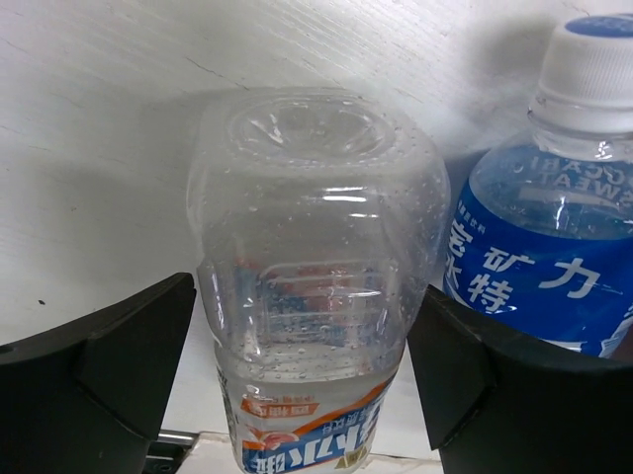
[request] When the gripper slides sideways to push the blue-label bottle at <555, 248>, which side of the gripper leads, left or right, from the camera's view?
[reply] right
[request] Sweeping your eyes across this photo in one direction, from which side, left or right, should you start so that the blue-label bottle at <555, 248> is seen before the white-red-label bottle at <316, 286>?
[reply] right
